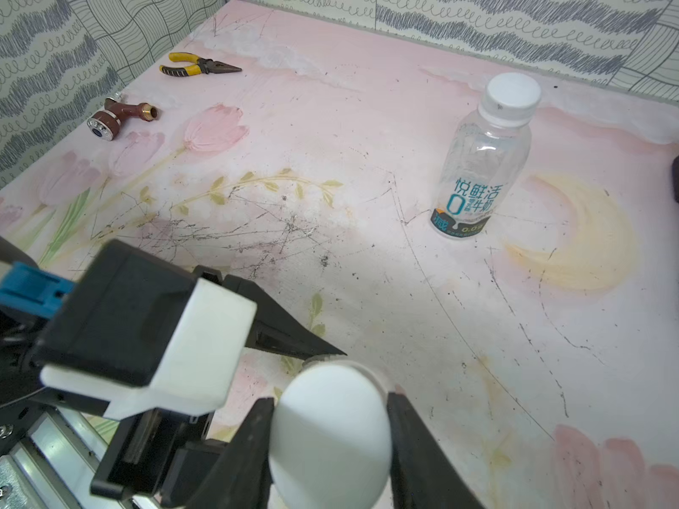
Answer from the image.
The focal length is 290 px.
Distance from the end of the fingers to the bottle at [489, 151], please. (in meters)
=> 0.237 meters
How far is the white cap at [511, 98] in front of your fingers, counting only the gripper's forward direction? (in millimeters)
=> 177 millimeters
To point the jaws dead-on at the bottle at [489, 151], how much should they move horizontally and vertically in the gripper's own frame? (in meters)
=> right 0.134 meters, up 0.049 meters
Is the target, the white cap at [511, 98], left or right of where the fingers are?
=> right
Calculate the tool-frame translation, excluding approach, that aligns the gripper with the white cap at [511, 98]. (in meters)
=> right 0.136 meters, up 0.087 meters
